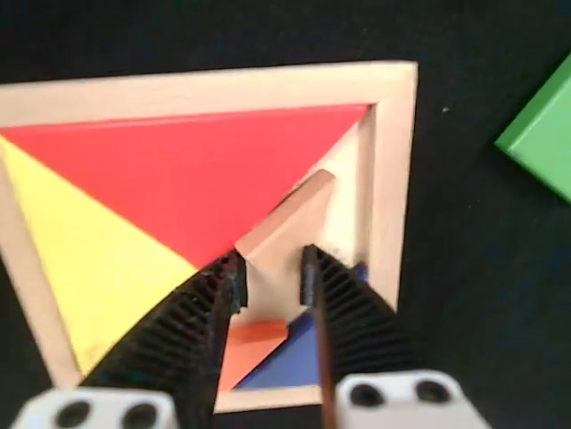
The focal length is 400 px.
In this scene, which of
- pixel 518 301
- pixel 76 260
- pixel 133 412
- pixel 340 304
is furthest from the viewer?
pixel 518 301

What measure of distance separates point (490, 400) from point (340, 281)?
11.4cm

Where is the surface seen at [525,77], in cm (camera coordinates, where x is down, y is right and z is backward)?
(-3.8, 7.1, -11.8)

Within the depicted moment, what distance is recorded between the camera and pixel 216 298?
4.13 inches

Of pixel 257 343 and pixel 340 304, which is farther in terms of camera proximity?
pixel 257 343

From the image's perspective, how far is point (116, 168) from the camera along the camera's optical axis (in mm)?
113

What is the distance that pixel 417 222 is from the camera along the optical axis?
135mm

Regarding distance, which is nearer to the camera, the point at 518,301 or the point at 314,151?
the point at 314,151

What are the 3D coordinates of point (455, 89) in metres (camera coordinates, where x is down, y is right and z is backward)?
(-0.034, 0.051, -0.118)

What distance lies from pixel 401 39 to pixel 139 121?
0.074 m

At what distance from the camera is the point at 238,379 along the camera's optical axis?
0.494 feet

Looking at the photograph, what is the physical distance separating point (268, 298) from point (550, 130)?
0.327ft

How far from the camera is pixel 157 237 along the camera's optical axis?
0.123 metres

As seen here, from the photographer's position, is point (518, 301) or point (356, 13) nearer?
point (356, 13)

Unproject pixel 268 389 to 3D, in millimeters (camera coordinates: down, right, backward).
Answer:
(69, -5, -155)

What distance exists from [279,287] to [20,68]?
0.098 m

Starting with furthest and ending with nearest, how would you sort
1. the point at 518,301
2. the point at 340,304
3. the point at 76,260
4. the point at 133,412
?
the point at 518,301 > the point at 76,260 > the point at 340,304 > the point at 133,412

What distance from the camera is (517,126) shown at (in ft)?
0.386

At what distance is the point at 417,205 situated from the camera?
0.132 meters

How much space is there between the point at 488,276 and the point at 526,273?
1.4cm

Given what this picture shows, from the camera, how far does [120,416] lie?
0.233 ft

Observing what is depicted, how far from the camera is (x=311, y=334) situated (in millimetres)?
144
